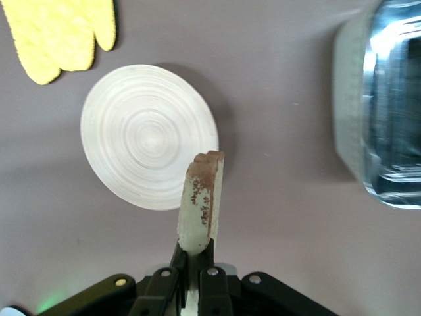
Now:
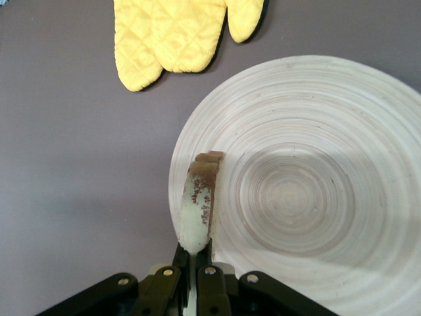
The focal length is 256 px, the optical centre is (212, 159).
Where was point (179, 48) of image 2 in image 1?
[69, 55]
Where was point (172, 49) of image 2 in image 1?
[64, 56]
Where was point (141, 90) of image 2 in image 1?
[48, 83]
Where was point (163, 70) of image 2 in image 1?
[60, 69]
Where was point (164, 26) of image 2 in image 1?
[54, 40]
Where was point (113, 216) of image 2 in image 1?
[50, 173]
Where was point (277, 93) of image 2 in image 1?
[131, 83]
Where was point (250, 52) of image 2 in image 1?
[115, 56]
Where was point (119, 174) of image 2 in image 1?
[47, 144]
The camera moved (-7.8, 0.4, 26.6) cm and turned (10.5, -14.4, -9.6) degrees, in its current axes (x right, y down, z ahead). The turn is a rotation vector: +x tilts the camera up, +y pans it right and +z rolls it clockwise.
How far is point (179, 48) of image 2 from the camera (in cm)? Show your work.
Same point in image 1: (69, 55)
Lens distortion: small
With the camera's turn undone = (69, 55) rotated by (-10.5, 14.4, 9.6) degrees = (162, 99)
Shift in y = 99 - 48 = 51 px
Pixels from centre = 99 - 159 = -60 px
Depth = (focal length * move down - pixels from centre * move ahead) / shift = (256 * 0.4 - (-60) * 26.6) / 51 = (102.4 - (-1596)) / 51 = 1698.4 / 51 = 33.3 cm
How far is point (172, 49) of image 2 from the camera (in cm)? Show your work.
Same point in image 1: (64, 56)
Lens distortion: small
With the camera's turn undone = (64, 56) rotated by (-10.5, 14.4, 9.6) degrees = (158, 99)
Shift in y = 99 - 49 = 50 px
Pixels from centre = 99 - 159 = -60 px
Depth = (focal length * move down - pixels from centre * move ahead) / shift = (256 * 0.4 - (-60) * 26.6) / 50 = (102.4 - (-1596)) / 50 = 1698.4 / 50 = 34.0 cm
